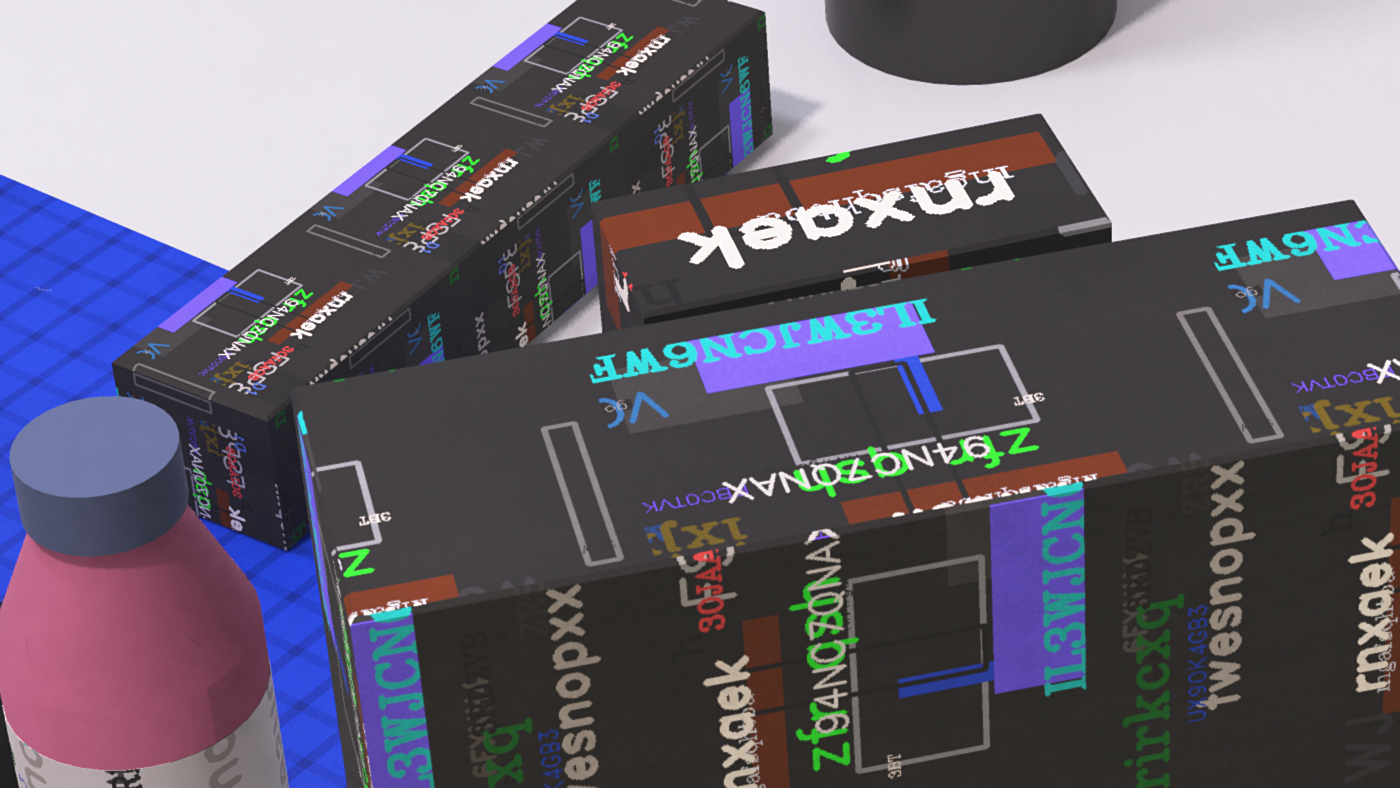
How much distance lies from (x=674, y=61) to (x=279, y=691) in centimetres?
20.8

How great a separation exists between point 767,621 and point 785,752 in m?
0.025

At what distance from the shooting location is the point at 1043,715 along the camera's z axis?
0.626 metres

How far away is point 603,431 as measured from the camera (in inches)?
24.42

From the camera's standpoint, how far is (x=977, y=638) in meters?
0.615

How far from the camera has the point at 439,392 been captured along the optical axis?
2.069 feet

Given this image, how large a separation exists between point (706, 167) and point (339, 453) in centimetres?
44.5

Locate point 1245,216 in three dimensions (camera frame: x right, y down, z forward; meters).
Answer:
(0.131, -0.043, 1.039)

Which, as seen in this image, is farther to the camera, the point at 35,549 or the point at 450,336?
the point at 450,336

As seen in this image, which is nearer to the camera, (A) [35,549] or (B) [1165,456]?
(B) [1165,456]

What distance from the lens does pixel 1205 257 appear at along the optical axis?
0.647 meters

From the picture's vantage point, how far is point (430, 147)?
1016 mm

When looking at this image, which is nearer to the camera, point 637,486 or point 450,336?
point 637,486

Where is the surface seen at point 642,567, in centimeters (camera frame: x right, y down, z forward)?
(-0.8, 2.4, 59.5)

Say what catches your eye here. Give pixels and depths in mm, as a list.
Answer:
- box [450, 236]: 985 mm

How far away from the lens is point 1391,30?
1.104 m

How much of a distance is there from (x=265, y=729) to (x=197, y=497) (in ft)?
0.583

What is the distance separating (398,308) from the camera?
0.963 m
